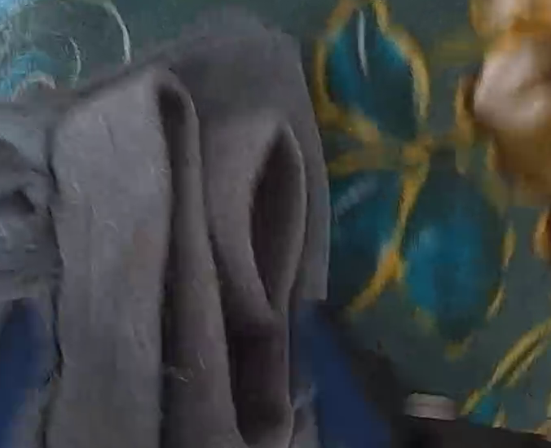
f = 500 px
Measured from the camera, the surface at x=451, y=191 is 16 cm away.
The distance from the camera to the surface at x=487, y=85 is 16 cm.
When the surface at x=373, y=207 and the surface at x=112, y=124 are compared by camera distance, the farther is the surface at x=373, y=207.
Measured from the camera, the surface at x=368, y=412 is 8 cm away.
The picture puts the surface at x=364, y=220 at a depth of 17 cm.
